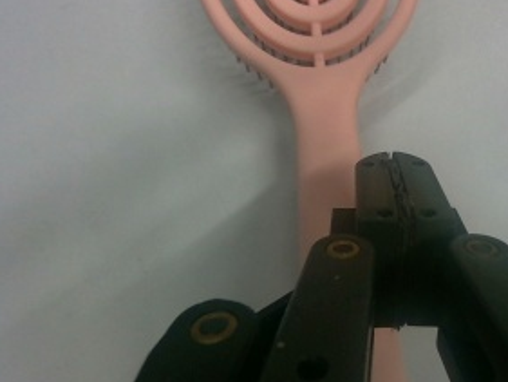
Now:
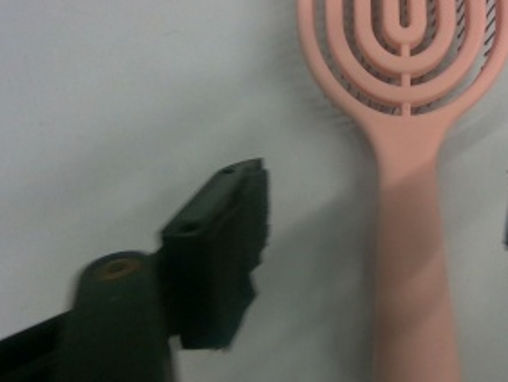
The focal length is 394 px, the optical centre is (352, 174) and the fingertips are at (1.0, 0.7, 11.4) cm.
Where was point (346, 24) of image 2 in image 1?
out of view
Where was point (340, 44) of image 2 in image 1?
out of view
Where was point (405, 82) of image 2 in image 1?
[316, 31]
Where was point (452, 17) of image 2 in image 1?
out of view
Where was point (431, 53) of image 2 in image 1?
out of view
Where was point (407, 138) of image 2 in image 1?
[322, 88]
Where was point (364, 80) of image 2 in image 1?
[272, 31]
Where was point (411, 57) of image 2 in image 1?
[320, 5]
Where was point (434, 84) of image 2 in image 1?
[346, 30]
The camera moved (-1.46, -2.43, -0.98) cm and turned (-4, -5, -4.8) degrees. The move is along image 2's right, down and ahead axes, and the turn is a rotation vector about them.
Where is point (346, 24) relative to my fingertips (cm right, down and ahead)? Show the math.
In image 1: out of view, so can't triangulate
Estimated depth ~ 14.9 cm
Right of the camera = (x - centre x) * depth / focal length = (346 - 352) * 14.9 / 394 = -0.2 cm
Down from the camera = (y - centre y) * depth / focal length = (24 - 174) * 14.9 / 394 = -5.7 cm
From the fingertips = (right, down, depth) - fingertips = (-0.2, -5.7, 14.9) - (1.0, 0.7, 11.4) = (-1.2, -6.4, 3.5) cm
If I closed now, would that point be between the fingertips? no
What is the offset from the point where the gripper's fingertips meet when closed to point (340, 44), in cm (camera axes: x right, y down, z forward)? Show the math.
In image 1: out of view, so can't triangulate
Estimated depth ~ 13.3 cm
Right of the camera = (x - centre x) * depth / focal length = (340 - 352) * 13.3 / 394 = -0.4 cm
Down from the camera = (y - centre y) * depth / focal length = (44 - 174) * 13.3 / 394 = -4.4 cm
From the fingertips = (right, down, depth) - fingertips = (-0.4, -4.4, 13.3) - (1.0, 0.7, 11.4) = (-1.4, -5.1, 1.9) cm
If I closed now, would that point be between the fingertips? no
